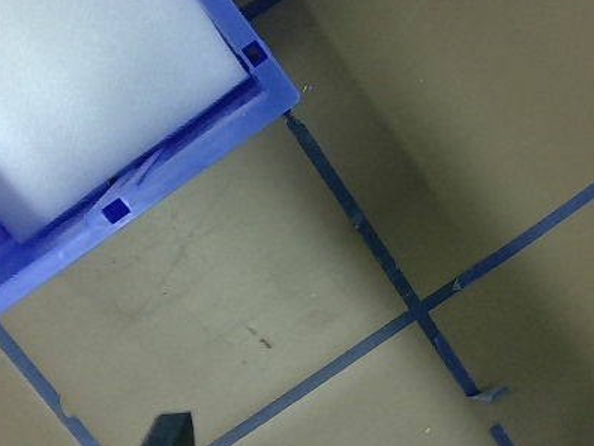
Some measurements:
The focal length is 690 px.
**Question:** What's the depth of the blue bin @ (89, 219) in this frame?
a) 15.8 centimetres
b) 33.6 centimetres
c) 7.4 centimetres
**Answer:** b

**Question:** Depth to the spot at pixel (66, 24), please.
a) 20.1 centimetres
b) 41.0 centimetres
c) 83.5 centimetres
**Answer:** b

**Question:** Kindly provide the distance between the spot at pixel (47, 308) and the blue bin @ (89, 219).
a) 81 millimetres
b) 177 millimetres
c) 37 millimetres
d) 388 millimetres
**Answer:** b

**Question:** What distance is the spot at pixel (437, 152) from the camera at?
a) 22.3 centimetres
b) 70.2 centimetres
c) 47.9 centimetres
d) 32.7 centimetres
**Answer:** c

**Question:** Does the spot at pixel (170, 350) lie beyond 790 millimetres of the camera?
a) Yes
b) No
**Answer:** b

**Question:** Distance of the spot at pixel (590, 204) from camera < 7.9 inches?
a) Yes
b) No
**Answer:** b

